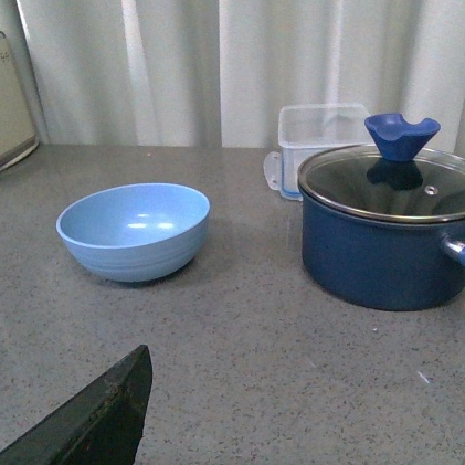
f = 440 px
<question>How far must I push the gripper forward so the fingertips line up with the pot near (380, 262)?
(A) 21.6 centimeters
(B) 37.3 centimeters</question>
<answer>A</answer>
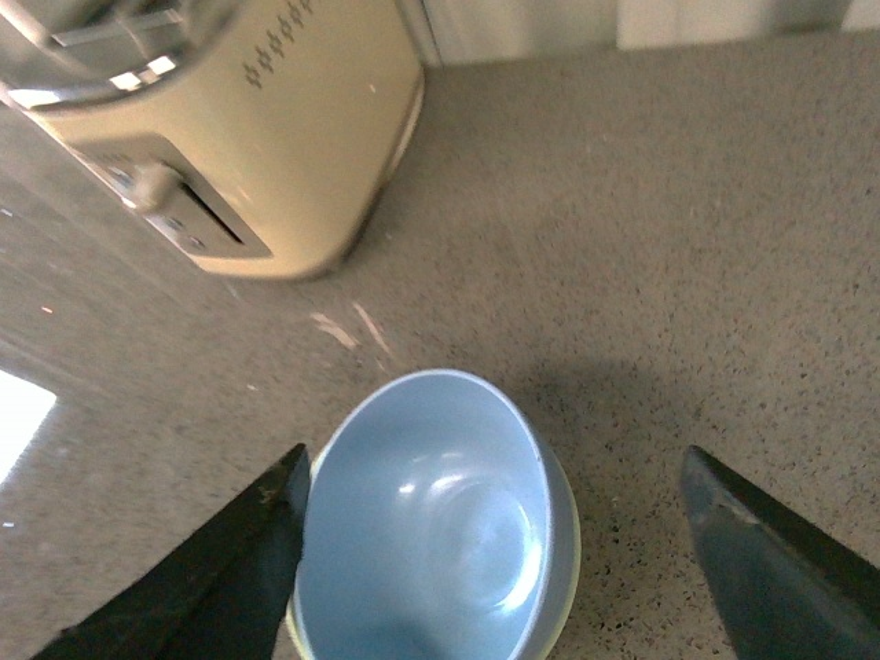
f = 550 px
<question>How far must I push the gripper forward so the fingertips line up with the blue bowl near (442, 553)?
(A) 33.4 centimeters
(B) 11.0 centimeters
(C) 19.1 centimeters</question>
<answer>B</answer>
